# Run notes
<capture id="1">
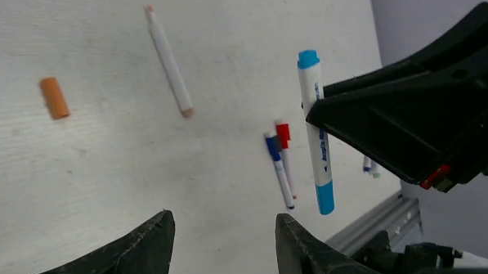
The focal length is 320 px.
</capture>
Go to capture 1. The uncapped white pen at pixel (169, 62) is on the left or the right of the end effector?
left
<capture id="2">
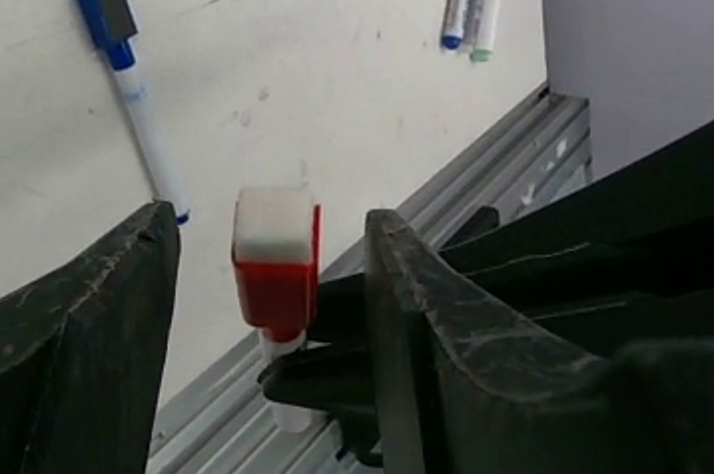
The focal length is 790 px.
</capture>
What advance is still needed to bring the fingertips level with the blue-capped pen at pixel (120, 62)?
12.4 centimetres
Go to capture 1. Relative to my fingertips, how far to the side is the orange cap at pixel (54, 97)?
left 13.7 centimetres
